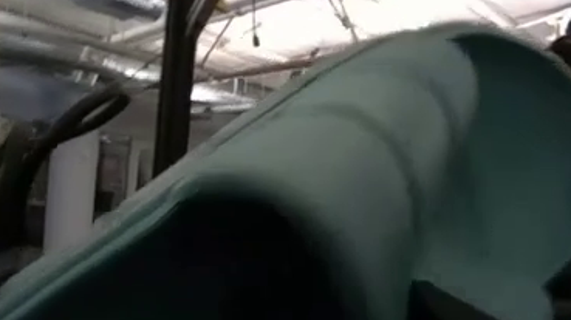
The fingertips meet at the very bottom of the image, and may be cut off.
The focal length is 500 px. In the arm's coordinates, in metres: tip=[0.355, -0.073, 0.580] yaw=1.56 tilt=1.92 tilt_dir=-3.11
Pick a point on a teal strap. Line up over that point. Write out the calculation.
Teal strap: pixel (418, 204)
Spot straight below the gripper: (342, 309)
Offset right in the picture ~ 0.012 m
Offset up in the picture ~ -0.011 m (as if seen from straight overhead; perspective puts the point's pixel above the landing spot)
Picture right, in the arm's axes = (cos(yaw), sin(yaw)) = (cos(1.56), sin(1.56)) = (0.011, 1.000)
Picture up, in the arm's axes = (-sin(yaw), cos(yaw)) = (-1.000, 0.011)
Move = offset right * picture right + offset up * picture up = 0.012 * (0.011, 1.000) + (-0.011) * (-1.000, 0.011) = (0.011, 0.012) m
Goal = tip + move = (0.355, -0.073) + (0.011, 0.012) = (0.366, -0.061) m
Distance to move = sqrt(0.011**2 + 0.012**2) = 0.016 m
Lined up before the move (within 0.02 m)? 0.016 < 0.02, so yes
